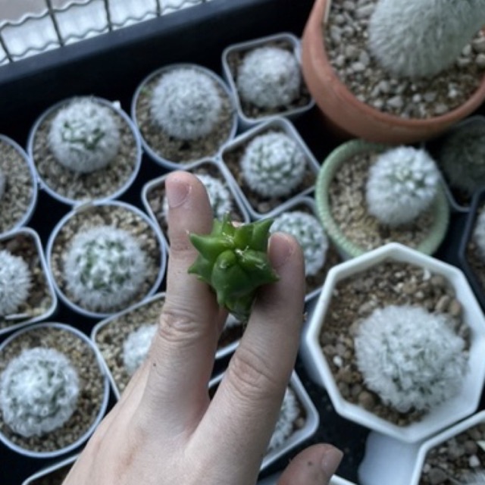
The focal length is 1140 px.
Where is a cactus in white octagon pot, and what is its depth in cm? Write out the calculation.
Position in the image: (410, 356)
Edge pixels: (358, 326), (460, 388)
Apparent size = sqrt((460 - 358)^2 + (388 - 326)^2) = 119 px
Physical size: about 5.3 cm
Depth = focal length * physical size / apparent size = 1140 * 5.3 / 119 = 50.8 cm
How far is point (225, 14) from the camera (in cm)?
57.5
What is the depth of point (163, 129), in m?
0.588
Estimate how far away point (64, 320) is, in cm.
58.2
